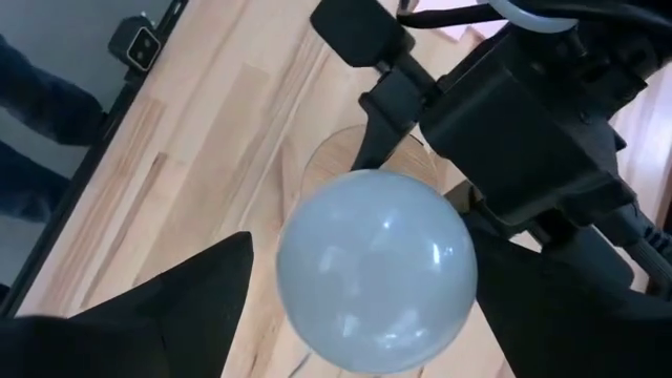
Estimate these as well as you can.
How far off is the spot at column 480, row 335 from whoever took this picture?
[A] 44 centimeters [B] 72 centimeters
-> A
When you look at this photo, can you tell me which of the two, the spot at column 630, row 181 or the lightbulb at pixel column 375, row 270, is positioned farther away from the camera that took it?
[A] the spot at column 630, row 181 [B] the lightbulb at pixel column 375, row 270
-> A
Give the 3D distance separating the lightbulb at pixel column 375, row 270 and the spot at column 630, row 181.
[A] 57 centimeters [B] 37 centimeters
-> A
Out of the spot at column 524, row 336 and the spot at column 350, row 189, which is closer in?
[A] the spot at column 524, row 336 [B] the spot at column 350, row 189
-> A
